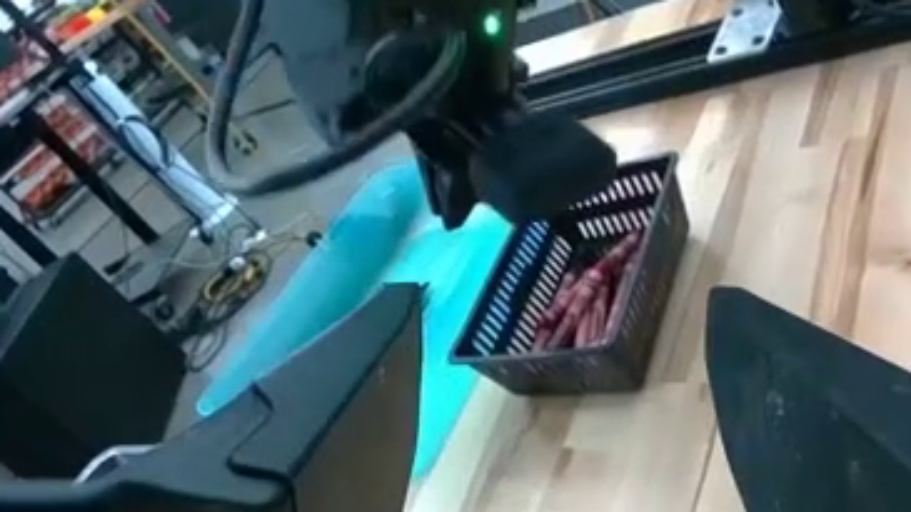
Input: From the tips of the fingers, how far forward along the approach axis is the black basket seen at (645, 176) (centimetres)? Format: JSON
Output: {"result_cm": 38.6}
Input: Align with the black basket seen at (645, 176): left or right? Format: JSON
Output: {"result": "right"}
